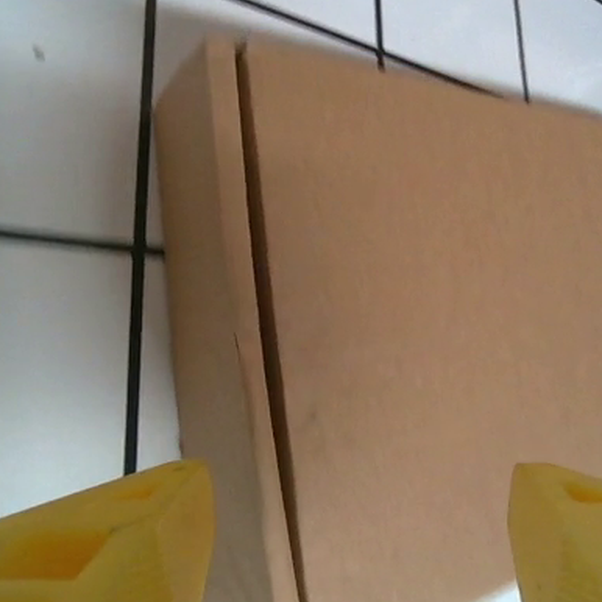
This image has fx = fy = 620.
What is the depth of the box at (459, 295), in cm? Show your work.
Real size ≈ 15.9 cm
Edges: (442, 83), (484, 595)
Size in the image = √((484 − 442)² + (595 − 83)²) = 514 px
Depth = focal length × real size ÷ size in the image = 620 × 15.9 ÷ 514 = 19.2 cm
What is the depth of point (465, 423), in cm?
18.5
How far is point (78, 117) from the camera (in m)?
0.185
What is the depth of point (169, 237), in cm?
18.9
